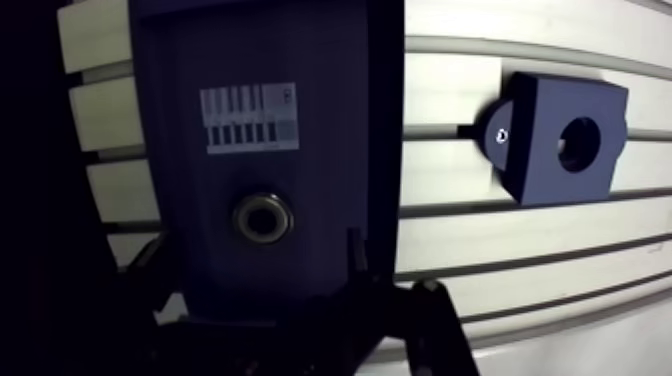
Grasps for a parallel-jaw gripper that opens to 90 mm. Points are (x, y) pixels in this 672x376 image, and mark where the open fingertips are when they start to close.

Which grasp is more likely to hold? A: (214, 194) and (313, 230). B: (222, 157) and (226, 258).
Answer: A

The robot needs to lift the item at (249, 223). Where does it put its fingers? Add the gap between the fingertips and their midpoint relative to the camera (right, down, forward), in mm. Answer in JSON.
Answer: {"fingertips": [[217, 203], [309, 224]], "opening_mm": 54, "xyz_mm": [-38, 9, 214]}

